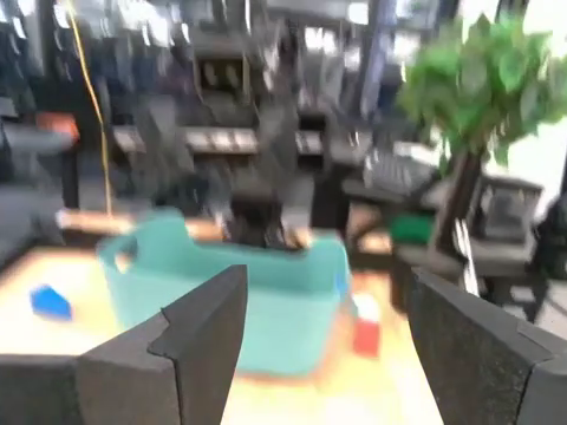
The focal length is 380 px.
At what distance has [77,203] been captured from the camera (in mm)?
2203

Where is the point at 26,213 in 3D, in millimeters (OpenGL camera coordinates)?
(-1997, -5, -2986)

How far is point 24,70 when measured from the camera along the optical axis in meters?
3.10

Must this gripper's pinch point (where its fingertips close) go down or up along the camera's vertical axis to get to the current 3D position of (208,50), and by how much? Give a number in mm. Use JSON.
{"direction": "up", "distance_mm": 155}

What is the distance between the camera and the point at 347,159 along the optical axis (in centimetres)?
111.9

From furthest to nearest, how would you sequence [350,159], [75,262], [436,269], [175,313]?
1. [350,159]
2. [75,262]
3. [436,269]
4. [175,313]

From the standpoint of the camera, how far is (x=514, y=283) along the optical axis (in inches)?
29.81

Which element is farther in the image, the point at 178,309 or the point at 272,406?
the point at 272,406

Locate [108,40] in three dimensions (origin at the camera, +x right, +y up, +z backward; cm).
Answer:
(-143.8, 141.0, -315.1)

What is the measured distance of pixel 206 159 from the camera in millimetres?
331

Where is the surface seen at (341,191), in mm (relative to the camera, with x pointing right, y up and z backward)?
(172, 60, -1117)

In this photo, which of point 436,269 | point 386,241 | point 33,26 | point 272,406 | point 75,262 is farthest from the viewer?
point 33,26

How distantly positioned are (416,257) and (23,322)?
54.6 cm

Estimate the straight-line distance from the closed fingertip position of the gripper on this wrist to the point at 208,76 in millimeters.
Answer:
269

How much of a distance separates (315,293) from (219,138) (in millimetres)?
304

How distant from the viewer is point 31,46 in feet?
9.99

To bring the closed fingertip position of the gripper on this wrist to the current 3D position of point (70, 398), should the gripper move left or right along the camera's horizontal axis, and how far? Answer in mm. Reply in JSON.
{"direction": "left", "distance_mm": 33}

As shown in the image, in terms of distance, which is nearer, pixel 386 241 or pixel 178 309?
pixel 178 309

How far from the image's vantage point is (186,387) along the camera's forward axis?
0.06m

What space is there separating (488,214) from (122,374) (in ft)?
12.68

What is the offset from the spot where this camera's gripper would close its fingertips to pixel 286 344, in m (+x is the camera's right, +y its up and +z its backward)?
(-0.009, -0.122, -0.300)

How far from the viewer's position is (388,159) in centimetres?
134.7

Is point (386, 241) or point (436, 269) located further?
point (386, 241)

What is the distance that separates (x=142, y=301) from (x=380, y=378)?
11.69 inches

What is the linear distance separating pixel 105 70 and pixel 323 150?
342.5 centimetres

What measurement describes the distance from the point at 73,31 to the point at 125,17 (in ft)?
1.36

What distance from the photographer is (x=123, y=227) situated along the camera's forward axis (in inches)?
30.14
